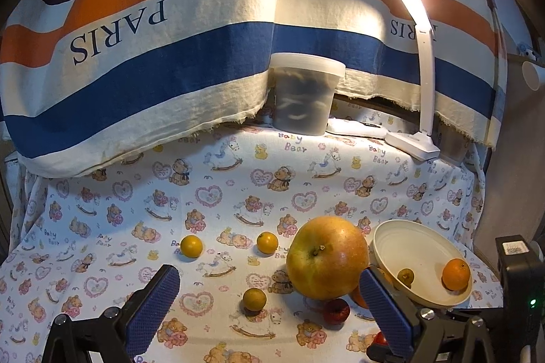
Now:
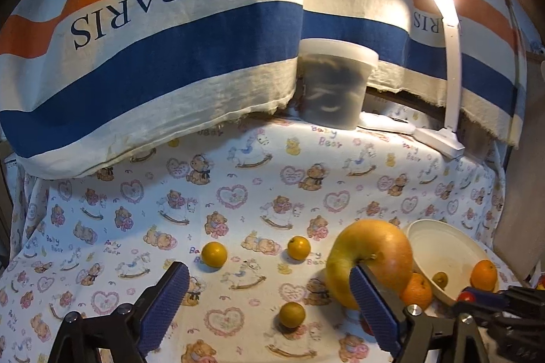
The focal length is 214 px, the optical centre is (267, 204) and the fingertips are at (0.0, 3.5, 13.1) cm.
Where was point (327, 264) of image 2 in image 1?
[288, 256]
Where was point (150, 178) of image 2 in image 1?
[138, 179]
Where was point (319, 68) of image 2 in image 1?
[287, 79]
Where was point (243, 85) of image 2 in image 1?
[214, 99]
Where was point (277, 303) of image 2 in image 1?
[243, 290]
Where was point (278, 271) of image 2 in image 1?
[247, 263]
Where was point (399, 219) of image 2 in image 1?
[369, 218]
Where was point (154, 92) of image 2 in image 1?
[141, 105]
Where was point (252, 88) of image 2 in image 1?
[222, 102]
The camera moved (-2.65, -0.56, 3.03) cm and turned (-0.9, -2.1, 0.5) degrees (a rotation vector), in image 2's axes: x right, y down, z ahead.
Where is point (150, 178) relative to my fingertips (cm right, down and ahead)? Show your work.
Match in image 1: (138, 179)
Lens distortion: too large to triangulate
Estimated depth ~ 23.0 cm
Right of the camera ~ -14.1 cm
Down from the camera ~ -3.2 cm
From the fingertips = (right, down, depth) - fingertips = (-14.1, -3.2, 23.0) - (0.0, 3.5, 13.1) = (-14.1, -6.7, 9.9) cm
Between the fingers? no
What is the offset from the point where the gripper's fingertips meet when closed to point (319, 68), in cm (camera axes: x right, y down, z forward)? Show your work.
Match in image 1: (287, 79)
Lens distortion: too large to triangulate
Estimated depth ~ 20.3 cm
Right of the camera ~ 5.9 cm
Down from the camera ~ -15.6 cm
From the fingertips = (right, down, depth) - fingertips = (5.9, -15.6, 20.3) - (0.0, 3.5, 13.1) = (5.9, -19.1, 7.2) cm
Between the fingers? no
